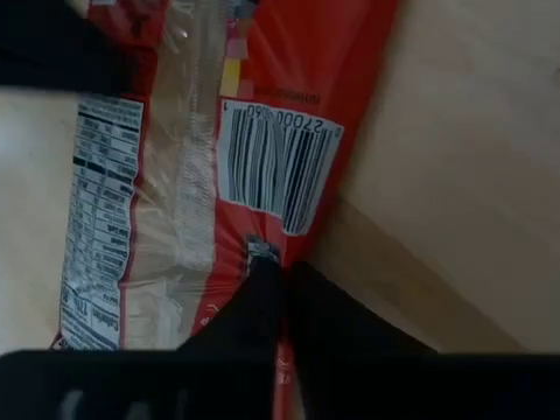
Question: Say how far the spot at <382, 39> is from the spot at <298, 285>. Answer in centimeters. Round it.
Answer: 6 cm or so.

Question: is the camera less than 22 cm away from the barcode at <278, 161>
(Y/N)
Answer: Y

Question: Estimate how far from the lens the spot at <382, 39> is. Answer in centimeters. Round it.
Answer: Roughly 8 cm.

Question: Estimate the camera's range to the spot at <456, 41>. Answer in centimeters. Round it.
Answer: I'd estimate 7 cm.

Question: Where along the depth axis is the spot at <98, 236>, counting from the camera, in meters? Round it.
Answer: I'd estimate 0.12 m.

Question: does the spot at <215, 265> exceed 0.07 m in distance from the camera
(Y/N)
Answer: Y

